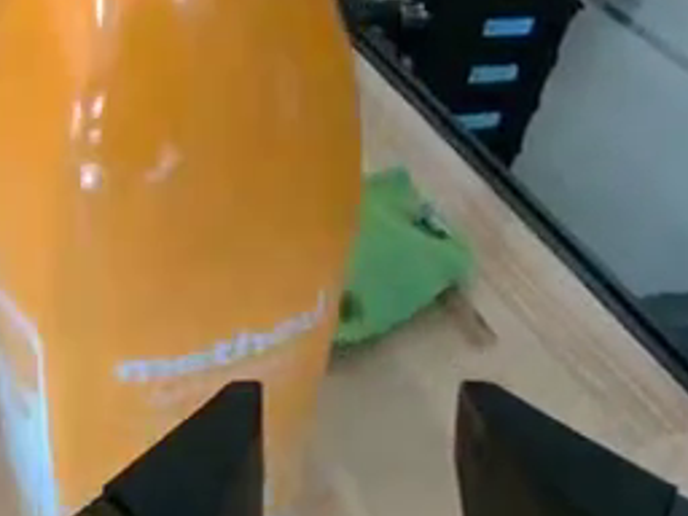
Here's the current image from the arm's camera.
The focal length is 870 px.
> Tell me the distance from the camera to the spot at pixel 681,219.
about 202 cm
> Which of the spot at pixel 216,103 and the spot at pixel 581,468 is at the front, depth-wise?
the spot at pixel 581,468
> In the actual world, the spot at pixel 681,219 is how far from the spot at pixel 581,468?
about 208 cm
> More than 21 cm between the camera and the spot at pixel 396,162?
yes
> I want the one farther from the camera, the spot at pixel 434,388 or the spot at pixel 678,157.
the spot at pixel 678,157
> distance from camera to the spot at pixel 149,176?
about 14 cm
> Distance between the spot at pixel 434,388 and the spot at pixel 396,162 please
about 15 cm
